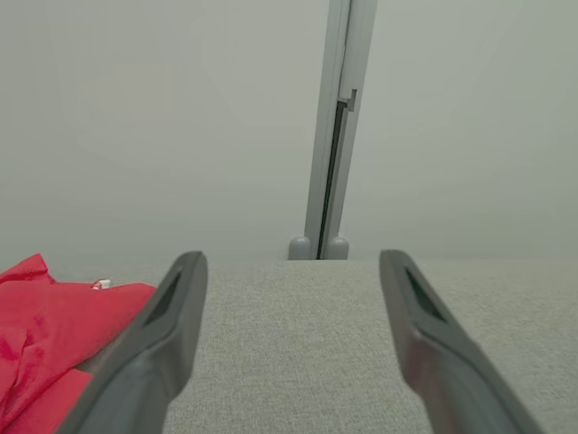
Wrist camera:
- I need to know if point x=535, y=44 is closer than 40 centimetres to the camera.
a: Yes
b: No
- b
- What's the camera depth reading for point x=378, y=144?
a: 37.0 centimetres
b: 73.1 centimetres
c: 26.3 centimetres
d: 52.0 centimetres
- b
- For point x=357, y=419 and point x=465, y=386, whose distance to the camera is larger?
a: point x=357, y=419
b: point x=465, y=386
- a
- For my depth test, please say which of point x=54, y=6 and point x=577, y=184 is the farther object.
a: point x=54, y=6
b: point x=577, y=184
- b
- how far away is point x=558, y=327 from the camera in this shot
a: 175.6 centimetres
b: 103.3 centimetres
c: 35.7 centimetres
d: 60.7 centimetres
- c
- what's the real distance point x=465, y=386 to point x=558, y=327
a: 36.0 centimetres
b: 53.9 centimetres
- a
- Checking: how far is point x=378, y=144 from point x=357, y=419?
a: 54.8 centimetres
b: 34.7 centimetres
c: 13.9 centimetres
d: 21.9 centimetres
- a
